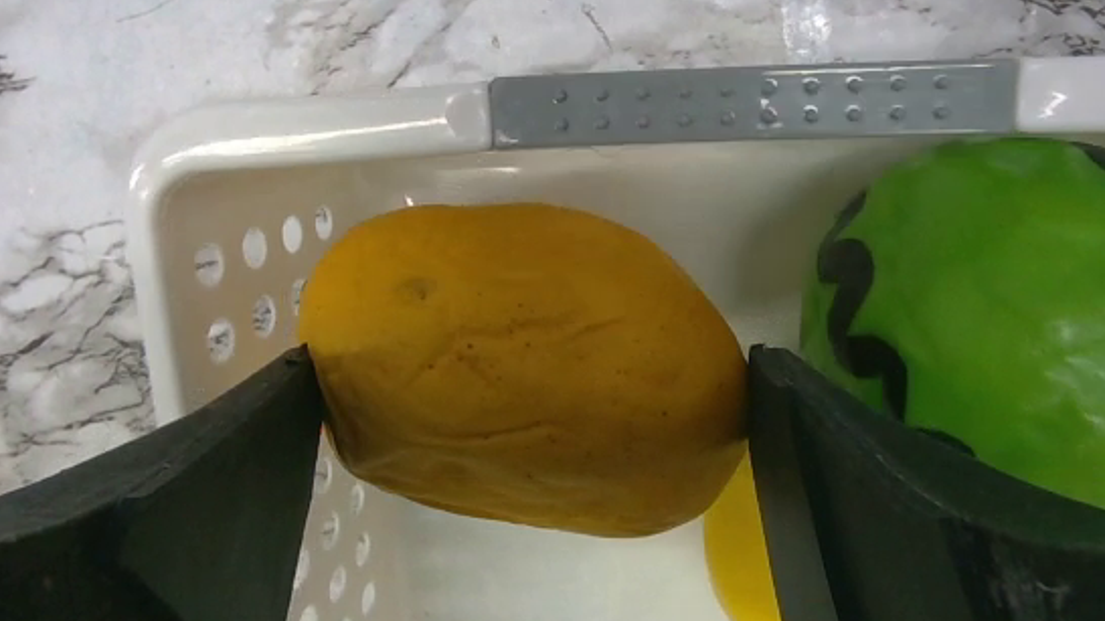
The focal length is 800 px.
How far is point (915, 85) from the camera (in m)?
0.117
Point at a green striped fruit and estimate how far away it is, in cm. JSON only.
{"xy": [1010, 322], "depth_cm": 12.8}
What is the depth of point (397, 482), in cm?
13.7
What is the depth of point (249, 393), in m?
0.117
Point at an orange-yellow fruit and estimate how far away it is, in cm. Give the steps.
Location: (525, 322)
Endpoints: (300, 330), (744, 396)
Apparent size = sqrt((744 - 300)^2 + (396 - 330)^2) = 449 px
Physical size ≈ 7.8 cm
Depth = focal length * physical size / apparent size = 800 * 7.8 / 449 = 13.9 cm
